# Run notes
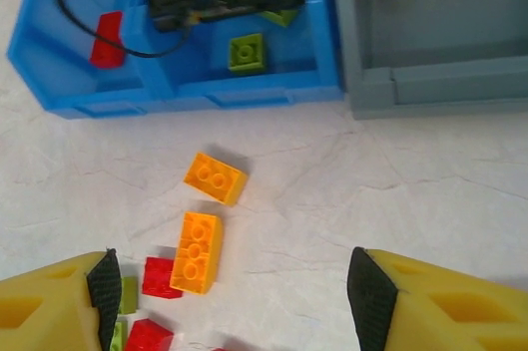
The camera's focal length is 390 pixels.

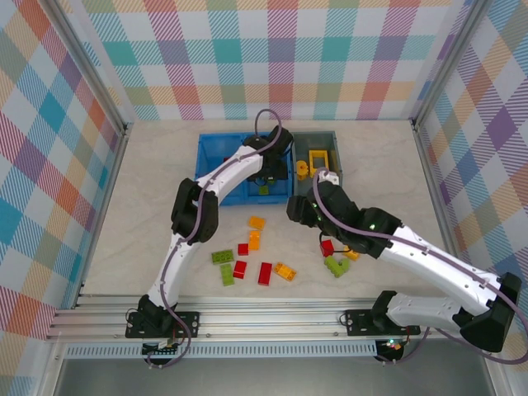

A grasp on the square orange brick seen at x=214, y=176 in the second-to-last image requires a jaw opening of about 31 millimetres.
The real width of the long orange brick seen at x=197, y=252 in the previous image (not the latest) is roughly 36 millimetres.
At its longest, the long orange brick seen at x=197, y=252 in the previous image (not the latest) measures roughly 64 millimetres.
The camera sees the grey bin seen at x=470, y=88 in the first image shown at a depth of 250 millimetres.
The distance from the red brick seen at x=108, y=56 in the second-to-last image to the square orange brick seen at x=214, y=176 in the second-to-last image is 204 millimetres.
